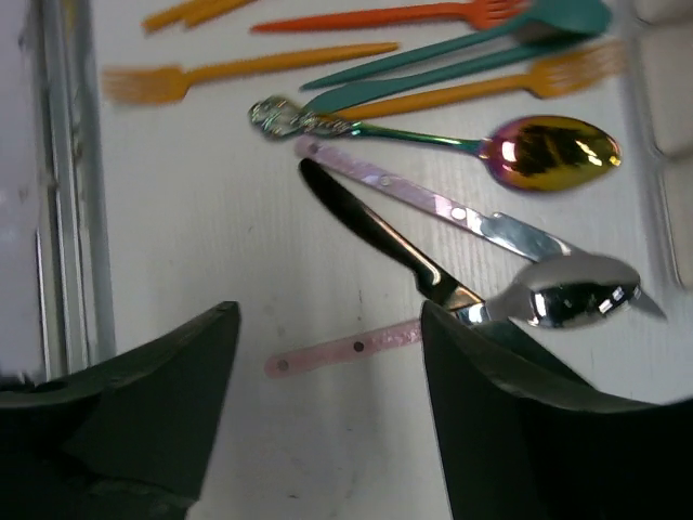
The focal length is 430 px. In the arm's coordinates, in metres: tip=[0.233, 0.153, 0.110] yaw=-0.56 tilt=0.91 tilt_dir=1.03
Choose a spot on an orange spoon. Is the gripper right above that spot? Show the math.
Orange spoon: at (484, 15)
Where the gripper would land: (342, 297)
Offset right in the picture ≈ 0.083 m
Offset up in the picture ≈ 0.167 m
Picture right, in the arm's axes = (cos(yaw), sin(yaw)) = (cos(-0.56), sin(-0.56)) = (0.847, -0.531)
Picture up, in the arm's axes = (-sin(yaw), cos(yaw)) = (0.531, 0.847)
Move = offset right · picture right + offset up · picture up = 0.083 · (0.847, -0.531) + 0.167 · (0.531, 0.847) = (0.159, 0.097) m
New position = tip + move = (0.233, 0.153) + (0.159, 0.097) = (0.392, 0.250) m
Distance to move = √(0.159² + 0.097²) = 0.186 m
Lined up (within 0.02 m)? 0.186 ≥ 0.02, so no
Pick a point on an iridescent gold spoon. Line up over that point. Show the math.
Iridescent gold spoon: at (535, 152)
Where the gripper would land: (342, 297)
Offset right in the picture ≈ 0.105 m
Offset up in the picture ≈ 0.080 m
Picture right, in the arm's axes = (cos(yaw), sin(yaw)) = (cos(-0.56), sin(-0.56)) = (0.847, -0.531)
Picture up, in the arm's axes = (-sin(yaw), cos(yaw)) = (0.531, 0.847)
Move = offset right · picture right + offset up · picture up = 0.105 · (0.847, -0.531) + 0.080 · (0.531, 0.847) = (0.131, 0.012) m
New position = tip + move = (0.233, 0.153) + (0.131, 0.012) = (0.364, 0.165) m
Distance to move = √(0.131² + 0.012²) = 0.132 m
Lined up before the move (within 0.02 m)? 0.132 ≥ 0.02, so no
